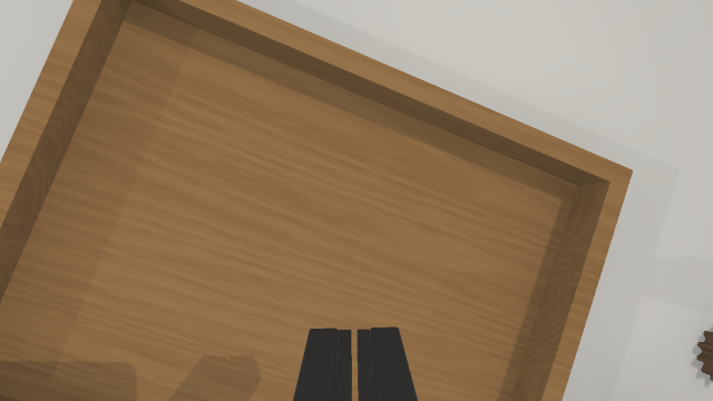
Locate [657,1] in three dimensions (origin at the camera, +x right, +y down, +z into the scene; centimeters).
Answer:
(11.8, -7.8, 18.6)

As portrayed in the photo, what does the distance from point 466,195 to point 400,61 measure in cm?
5.3

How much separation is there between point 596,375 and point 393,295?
83 mm

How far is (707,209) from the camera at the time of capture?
0.186m

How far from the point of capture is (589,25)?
18.1cm

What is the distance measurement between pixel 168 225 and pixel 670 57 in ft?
0.643

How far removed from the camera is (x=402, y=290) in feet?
0.531

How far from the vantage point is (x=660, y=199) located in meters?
0.182

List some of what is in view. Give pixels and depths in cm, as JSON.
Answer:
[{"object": "tray", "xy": [280, 217], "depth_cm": 15.6}]

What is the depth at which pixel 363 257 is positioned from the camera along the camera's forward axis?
6.30 inches

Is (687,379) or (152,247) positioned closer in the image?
(152,247)

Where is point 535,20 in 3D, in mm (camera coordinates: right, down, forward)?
(67, -67, 177)

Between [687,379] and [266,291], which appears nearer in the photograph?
[266,291]

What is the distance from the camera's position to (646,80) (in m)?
0.184

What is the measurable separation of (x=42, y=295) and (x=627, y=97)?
21.3cm

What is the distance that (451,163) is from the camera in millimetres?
167

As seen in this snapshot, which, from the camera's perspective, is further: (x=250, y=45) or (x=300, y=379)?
(x=250, y=45)

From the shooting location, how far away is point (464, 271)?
0.165 meters
